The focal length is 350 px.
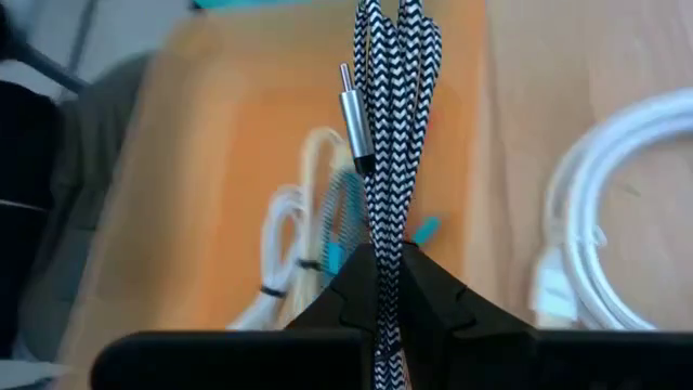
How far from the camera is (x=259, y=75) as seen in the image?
0.270 m

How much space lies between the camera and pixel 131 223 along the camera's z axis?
0.276 m

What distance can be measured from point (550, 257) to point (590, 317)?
0.096 feet

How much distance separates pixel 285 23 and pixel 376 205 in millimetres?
235

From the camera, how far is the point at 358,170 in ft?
0.317

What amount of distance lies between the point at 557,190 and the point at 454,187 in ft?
0.167

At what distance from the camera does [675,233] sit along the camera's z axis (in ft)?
0.522

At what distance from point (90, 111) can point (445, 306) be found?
24.84 inches

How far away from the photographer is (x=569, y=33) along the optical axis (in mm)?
199

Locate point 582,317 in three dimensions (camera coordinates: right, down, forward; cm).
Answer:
(10.2, 5.2, 15.0)

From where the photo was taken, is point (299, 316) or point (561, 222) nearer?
point (299, 316)

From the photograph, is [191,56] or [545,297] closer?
[545,297]

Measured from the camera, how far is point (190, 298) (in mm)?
238

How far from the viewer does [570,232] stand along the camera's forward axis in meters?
0.158

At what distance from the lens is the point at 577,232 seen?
157 millimetres

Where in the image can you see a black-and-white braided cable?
(387, 129)

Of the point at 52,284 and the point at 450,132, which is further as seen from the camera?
the point at 52,284

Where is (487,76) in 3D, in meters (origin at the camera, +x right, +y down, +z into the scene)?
(0.084, -0.073, 0.210)
